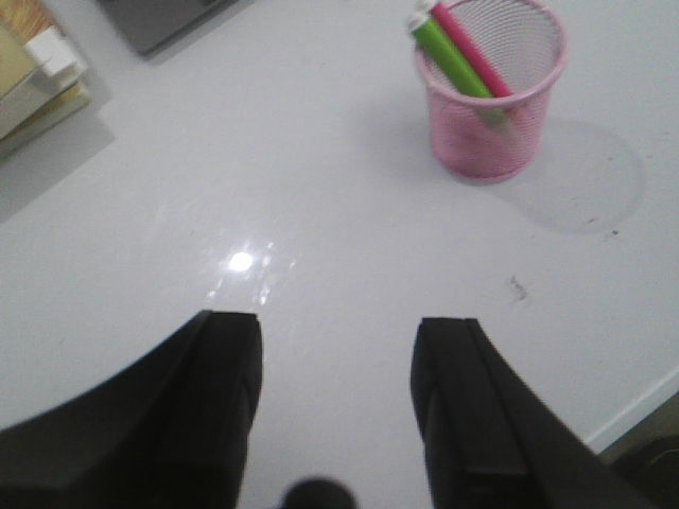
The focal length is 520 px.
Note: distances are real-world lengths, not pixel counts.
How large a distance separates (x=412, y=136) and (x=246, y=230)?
0.150 m

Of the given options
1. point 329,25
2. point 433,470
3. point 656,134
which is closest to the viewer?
point 433,470

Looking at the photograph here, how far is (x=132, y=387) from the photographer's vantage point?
0.272 feet

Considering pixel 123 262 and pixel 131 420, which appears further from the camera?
pixel 123 262

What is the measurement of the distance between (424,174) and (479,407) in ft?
1.055

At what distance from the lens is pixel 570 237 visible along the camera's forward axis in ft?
1.161

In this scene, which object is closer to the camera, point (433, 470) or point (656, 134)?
point (433, 470)

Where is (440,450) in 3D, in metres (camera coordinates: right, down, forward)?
(0.017, 0.037, 0.089)

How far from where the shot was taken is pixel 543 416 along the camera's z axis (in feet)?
0.271

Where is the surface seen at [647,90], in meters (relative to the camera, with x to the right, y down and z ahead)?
(0.225, -0.103, 0.385)

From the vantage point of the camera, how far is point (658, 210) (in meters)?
0.349

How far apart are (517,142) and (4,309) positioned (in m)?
0.415

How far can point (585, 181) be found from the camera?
367 millimetres

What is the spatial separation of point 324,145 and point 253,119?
0.073 meters

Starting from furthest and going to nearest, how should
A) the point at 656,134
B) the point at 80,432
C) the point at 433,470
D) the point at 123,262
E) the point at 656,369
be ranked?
the point at 123,262 > the point at 656,134 > the point at 656,369 > the point at 433,470 > the point at 80,432

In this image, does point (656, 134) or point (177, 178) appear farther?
point (177, 178)

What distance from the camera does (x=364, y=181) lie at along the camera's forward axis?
1.326 feet

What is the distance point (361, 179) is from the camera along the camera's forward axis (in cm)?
40.6

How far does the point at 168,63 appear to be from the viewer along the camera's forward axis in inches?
19.71

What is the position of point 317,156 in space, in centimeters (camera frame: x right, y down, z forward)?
(-1.8, -6.1, 42.3)

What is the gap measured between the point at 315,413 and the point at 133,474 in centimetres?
28.4

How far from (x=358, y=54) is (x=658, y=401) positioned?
0.341 metres

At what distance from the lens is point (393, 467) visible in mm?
320
